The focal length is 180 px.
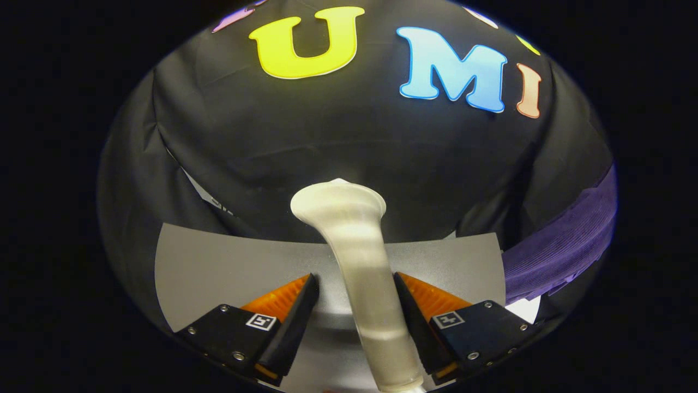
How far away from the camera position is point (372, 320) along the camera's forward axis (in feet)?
0.318

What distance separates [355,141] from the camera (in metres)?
0.548

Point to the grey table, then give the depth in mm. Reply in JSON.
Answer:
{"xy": [218, 267], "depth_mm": 148}

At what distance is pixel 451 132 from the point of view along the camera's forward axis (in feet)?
1.636

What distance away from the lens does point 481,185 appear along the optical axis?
71.9 cm

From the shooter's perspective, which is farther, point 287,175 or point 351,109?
point 287,175

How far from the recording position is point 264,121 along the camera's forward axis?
43.8 cm

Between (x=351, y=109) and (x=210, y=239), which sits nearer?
(x=210, y=239)

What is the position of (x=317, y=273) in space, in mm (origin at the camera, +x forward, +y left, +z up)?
(153, 34, -74)

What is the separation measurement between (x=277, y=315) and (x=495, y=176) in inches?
38.18

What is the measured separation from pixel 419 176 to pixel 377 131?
0.281 meters

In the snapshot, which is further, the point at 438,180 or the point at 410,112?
the point at 438,180

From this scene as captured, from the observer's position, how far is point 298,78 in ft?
1.120

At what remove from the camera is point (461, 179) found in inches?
26.73

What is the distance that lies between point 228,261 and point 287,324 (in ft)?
0.432

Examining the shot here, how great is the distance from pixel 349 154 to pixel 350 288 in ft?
1.778

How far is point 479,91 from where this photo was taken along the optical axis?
33.8cm

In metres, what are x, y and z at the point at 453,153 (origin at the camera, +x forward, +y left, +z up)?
(0.572, -0.375, 0.215)

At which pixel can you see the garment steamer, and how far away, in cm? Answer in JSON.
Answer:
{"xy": [357, 256], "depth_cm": 13.1}
